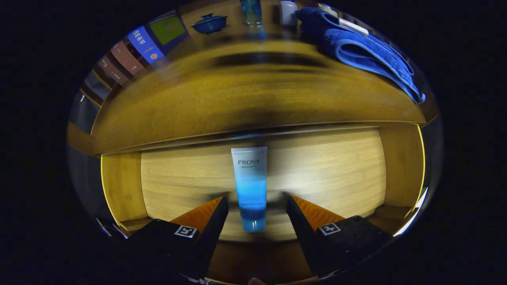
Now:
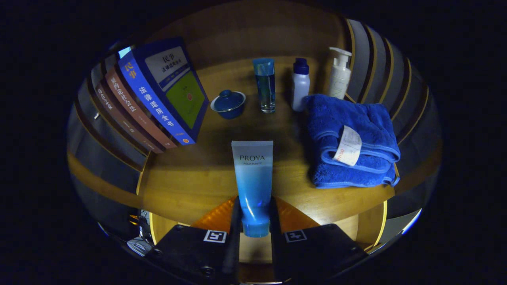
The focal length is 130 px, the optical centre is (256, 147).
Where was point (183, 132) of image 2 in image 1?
[153, 46]
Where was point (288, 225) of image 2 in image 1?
on the gripper
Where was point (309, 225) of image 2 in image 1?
on the gripper
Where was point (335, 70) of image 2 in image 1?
out of view
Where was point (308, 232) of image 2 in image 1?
on the gripper
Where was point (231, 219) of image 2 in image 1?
on the gripper
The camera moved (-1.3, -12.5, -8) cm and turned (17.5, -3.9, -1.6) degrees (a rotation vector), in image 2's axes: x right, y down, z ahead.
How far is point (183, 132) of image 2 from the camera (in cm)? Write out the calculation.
Match in image 1: (153, 46)
Lens distortion: too large to triangulate
Depth by eye ≈ 22.1 cm
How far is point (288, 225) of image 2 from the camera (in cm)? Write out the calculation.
Match in image 1: it moves with the camera, so can't triangulate
Depth by eye ≈ 7.6 cm
